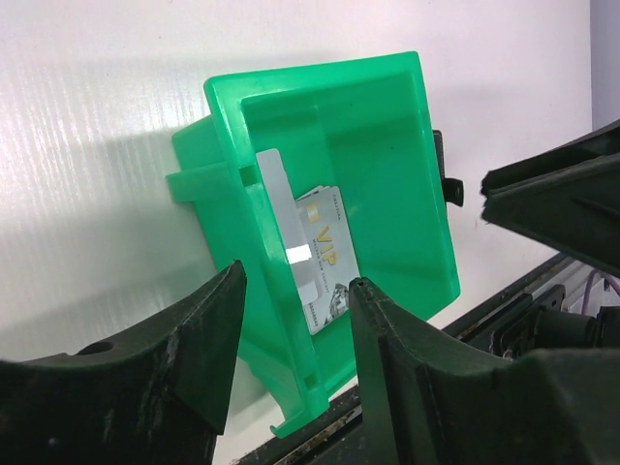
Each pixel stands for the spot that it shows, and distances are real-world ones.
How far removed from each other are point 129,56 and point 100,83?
0.065 feet

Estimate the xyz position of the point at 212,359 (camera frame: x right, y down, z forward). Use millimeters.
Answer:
(-27, 34, 104)

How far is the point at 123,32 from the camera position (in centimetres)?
17.6

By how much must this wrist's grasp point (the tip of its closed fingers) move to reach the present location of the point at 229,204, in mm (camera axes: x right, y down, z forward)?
(-29, -32, 10)

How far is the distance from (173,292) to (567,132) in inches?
23.21

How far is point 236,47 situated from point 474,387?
219mm

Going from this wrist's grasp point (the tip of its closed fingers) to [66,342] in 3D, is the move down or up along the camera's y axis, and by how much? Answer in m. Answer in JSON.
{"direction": "down", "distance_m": 0.028}

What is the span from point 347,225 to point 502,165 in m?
0.250

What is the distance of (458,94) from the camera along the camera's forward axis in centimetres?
35.7

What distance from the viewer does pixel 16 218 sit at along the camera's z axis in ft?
0.507

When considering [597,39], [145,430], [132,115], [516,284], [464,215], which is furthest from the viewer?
[597,39]

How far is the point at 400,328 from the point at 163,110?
162mm

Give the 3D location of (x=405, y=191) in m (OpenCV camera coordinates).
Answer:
(0.055, -0.027, 0.223)

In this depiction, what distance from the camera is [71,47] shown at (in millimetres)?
164

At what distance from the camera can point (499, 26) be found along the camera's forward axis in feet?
1.318

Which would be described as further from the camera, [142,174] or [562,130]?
[562,130]

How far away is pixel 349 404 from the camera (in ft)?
0.939

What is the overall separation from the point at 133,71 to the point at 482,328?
1.316 ft

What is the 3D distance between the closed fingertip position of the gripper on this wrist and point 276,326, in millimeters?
22

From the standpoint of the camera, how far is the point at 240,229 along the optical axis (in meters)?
0.163

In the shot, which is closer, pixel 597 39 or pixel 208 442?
pixel 208 442

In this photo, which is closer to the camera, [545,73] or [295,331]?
[295,331]

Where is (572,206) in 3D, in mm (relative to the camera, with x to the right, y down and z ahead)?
(112, -13, 161)

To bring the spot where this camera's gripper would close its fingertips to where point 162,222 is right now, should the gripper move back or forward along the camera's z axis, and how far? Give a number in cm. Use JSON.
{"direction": "forward", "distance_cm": 4.2}

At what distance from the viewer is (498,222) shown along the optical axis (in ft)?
0.574

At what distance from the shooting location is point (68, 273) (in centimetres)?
16.7

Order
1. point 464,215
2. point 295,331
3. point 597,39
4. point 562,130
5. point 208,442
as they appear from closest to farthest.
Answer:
point 208,442
point 295,331
point 464,215
point 562,130
point 597,39
